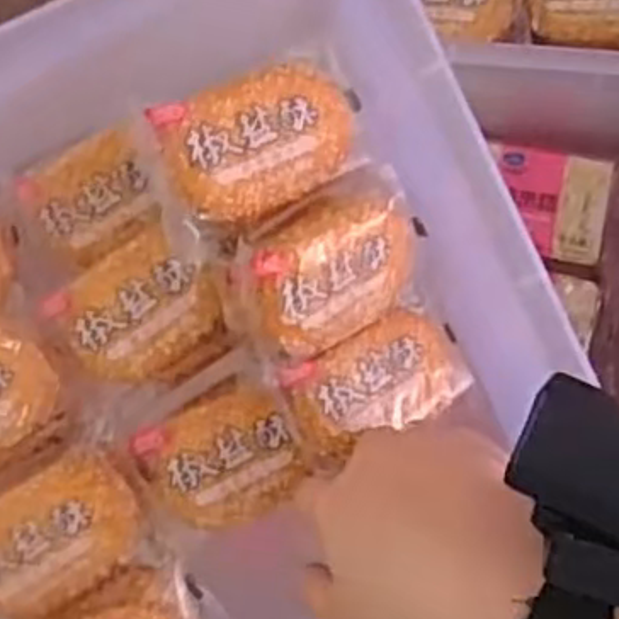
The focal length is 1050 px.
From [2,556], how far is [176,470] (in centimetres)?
7.9

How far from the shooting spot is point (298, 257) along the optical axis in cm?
39.8

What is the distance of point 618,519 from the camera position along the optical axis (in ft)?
0.934

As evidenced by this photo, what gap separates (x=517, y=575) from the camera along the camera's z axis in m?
0.307

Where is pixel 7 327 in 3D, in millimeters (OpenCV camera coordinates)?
(-131, 7, 460)

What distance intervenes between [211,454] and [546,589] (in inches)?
7.31

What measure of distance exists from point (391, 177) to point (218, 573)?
7.54 inches

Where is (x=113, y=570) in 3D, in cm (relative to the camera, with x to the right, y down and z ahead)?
(-8.2, 10.9, 45.4)

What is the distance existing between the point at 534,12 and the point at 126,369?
11.60 inches

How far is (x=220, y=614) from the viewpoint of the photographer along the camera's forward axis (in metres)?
0.474

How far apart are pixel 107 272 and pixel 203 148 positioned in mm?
75

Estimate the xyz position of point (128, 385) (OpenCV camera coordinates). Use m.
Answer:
(-0.077, 0.032, 0.456)

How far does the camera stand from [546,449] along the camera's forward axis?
291mm

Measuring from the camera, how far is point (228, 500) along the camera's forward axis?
456 mm

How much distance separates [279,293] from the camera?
401 millimetres

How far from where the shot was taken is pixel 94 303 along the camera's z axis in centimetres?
44.5

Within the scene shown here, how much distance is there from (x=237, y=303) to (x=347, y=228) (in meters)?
0.054

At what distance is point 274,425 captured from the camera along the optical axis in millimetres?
452
